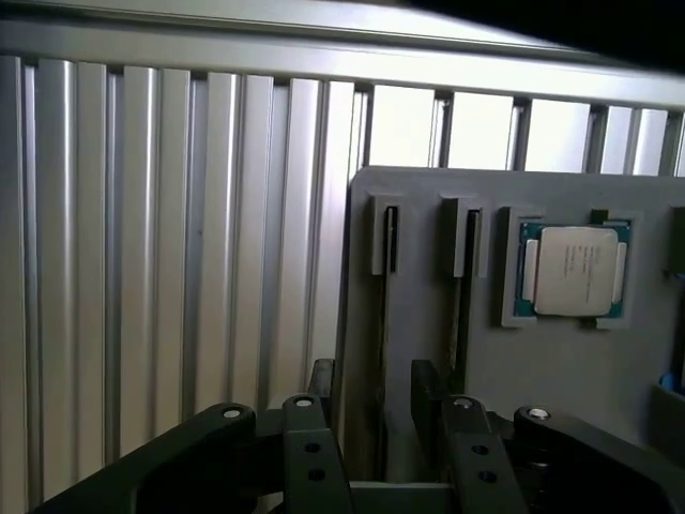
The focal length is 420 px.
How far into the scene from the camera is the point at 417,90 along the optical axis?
0.21 meters

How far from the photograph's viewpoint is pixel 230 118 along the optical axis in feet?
0.68

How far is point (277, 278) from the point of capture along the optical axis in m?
0.22

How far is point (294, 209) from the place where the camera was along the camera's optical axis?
0.21 metres

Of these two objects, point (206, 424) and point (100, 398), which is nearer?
point (206, 424)

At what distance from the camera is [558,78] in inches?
8.25

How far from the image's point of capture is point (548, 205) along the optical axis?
208mm

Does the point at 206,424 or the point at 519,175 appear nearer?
the point at 206,424

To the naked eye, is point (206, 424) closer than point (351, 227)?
Yes

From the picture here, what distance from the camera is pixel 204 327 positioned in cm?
21.7

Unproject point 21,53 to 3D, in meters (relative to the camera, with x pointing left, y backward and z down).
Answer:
(0.154, -0.201, -0.101)

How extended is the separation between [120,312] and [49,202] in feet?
0.21

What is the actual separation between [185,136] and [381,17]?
0.367 ft

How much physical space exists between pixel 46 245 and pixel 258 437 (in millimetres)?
179

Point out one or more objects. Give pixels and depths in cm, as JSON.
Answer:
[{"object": "grey moulded holder", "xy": [557, 375], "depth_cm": 21.8}, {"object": "square silver-lidded chip", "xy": [575, 271], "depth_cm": 19.7}, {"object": "slatted aluminium table", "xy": [162, 269], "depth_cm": 21.3}]

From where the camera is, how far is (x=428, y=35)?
203 mm

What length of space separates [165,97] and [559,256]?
20.4 centimetres

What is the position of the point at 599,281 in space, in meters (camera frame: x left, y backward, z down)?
(-0.122, -0.198, 0.009)
